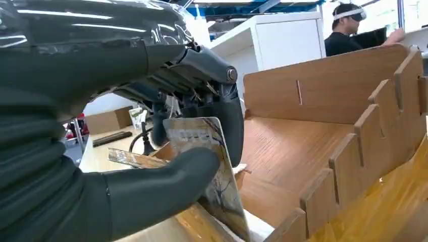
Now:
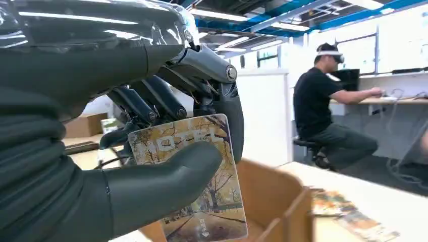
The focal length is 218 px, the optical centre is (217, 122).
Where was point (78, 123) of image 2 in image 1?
[107, 117]
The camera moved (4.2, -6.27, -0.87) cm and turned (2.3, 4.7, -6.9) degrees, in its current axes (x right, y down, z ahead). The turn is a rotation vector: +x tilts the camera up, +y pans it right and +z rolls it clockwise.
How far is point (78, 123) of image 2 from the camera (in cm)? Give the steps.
Match in image 1: (107, 117)
Lens distortion: small
With the camera's turn undone = (107, 117) rotated by (-2.3, -4.7, 6.9) degrees = (85, 111)
Parallax in y = 111 − 123 = -12 px
Pixels from centre = 111 − 122 = -11 px
Depth = (focal length × move down − pixels from centre × move ahead) ÷ parallax = (218 × (-6.27) − (-11) × (-0.87)) ÷ (-12) = (-1366.86 − 9.57) ÷ (-12) = -1376.43 ÷ (-12) = 114.7 cm
